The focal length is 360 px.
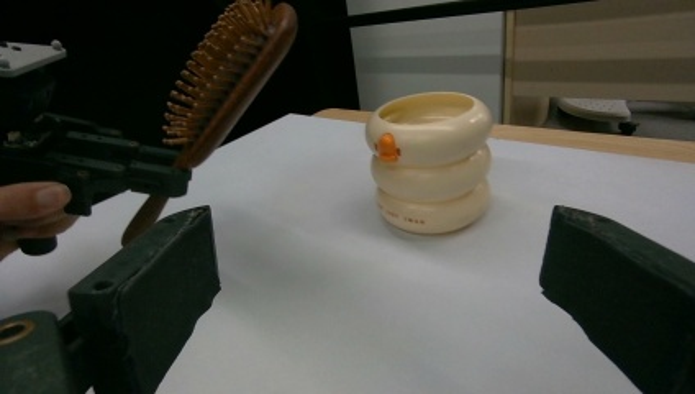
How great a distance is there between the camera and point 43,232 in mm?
268

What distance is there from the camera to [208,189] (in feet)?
1.555

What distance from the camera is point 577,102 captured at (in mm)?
1736

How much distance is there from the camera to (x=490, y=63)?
4.510 feet

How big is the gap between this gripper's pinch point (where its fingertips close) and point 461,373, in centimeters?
14.0

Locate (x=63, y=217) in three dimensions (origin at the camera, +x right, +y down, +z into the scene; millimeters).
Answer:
(-216, 16, 269)

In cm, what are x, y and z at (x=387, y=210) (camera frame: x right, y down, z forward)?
(3.6, 1.3, 31.4)

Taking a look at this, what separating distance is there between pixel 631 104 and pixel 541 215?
1873 millimetres

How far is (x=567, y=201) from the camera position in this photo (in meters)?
0.315

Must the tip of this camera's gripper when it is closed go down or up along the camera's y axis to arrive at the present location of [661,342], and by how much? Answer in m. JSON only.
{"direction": "down", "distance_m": 0.020}

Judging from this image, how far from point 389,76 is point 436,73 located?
24.5 centimetres

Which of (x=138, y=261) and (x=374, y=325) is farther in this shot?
(x=374, y=325)

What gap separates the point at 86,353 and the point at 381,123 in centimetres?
24.9

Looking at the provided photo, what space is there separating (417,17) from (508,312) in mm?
1150

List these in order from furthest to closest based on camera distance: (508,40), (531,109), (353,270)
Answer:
(531,109), (508,40), (353,270)

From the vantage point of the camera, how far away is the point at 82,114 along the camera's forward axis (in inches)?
44.16

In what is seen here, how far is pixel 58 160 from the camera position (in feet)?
0.795

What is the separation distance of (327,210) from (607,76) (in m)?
1.277

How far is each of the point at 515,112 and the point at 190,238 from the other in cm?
162.4

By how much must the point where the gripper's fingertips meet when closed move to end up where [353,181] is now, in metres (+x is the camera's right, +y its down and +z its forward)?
(-0.001, -0.024, 0.309)

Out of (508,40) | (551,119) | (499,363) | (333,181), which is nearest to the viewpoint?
(499,363)

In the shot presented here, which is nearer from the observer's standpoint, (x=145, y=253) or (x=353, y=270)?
(x=145, y=253)

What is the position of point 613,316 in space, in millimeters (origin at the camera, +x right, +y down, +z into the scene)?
(56, 25, 74)

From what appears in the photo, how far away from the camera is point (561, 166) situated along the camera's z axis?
1.199ft

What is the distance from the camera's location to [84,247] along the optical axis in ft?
1.321

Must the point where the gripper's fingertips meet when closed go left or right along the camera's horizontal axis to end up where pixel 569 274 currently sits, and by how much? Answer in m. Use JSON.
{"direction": "right", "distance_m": 0.044}
